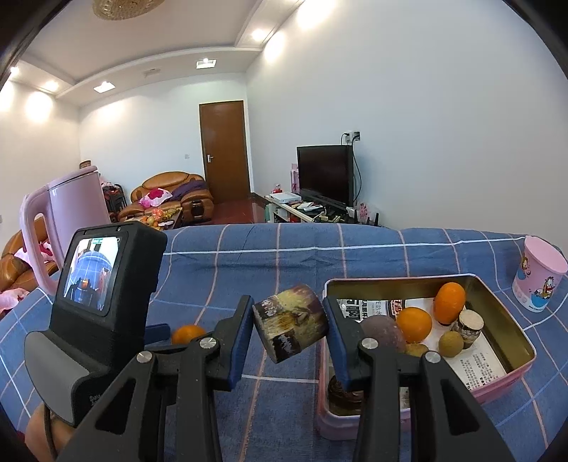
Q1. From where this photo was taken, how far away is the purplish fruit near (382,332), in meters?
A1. Maybe 0.151 meters.

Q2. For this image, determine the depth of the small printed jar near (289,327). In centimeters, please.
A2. Depth: 9.3 centimeters.

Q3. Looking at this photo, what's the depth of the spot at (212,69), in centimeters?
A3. Somewhere near 296.2 centimeters.

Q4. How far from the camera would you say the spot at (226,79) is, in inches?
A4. Somewhere near 130.1 inches.

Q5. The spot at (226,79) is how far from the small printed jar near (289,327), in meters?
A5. They're about 4.786 meters apart.

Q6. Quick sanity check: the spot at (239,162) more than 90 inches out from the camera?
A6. Yes

